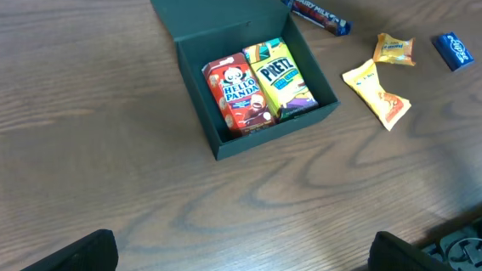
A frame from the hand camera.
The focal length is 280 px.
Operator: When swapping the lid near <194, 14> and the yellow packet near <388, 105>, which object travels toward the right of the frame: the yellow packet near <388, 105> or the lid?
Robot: the lid
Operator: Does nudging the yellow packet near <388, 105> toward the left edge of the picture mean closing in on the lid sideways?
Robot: yes
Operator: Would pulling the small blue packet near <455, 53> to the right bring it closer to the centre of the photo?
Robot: no
